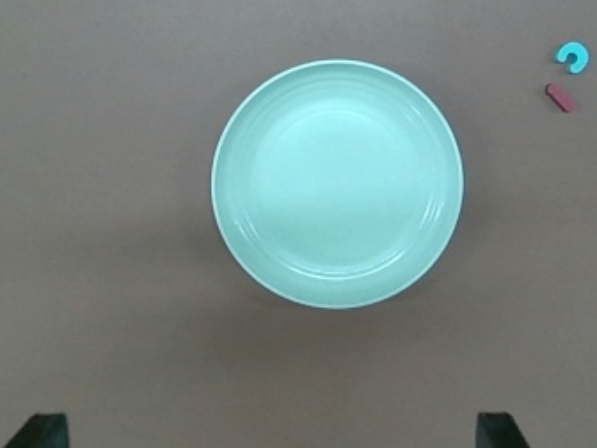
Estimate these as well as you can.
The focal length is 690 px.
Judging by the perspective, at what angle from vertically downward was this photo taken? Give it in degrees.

13°

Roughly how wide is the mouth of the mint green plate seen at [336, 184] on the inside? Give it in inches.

7.3 in

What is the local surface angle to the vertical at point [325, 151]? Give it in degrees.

89°

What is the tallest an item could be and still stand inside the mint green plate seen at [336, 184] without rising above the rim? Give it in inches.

0.8 in

